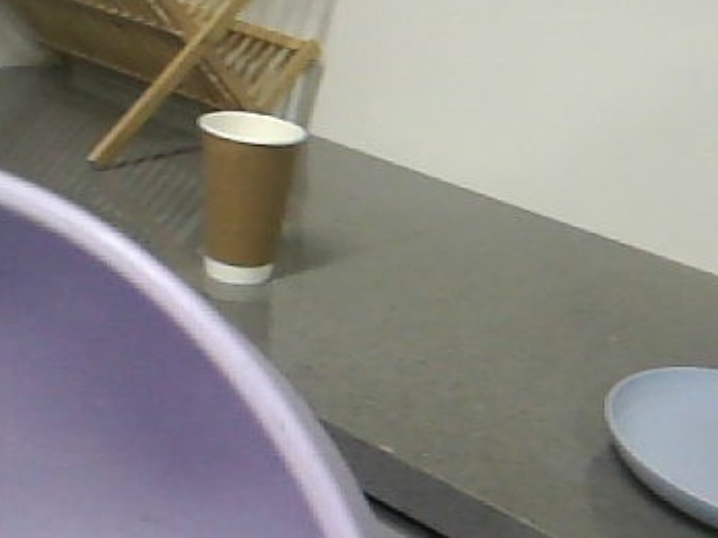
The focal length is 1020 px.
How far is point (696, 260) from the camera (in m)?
1.151
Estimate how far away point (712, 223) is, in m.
1.129
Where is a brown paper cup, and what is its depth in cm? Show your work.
Pixel: (252, 151)
Edges: (252, 114), (252, 281)
Apparent size = 281 − 114 = 167 px
Actual size ≈ 14.8 cm
Distance = focal length × actual size ÷ apparent size = 1020 × 14.8 ÷ 167 = 90.4 cm
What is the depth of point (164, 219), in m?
1.016
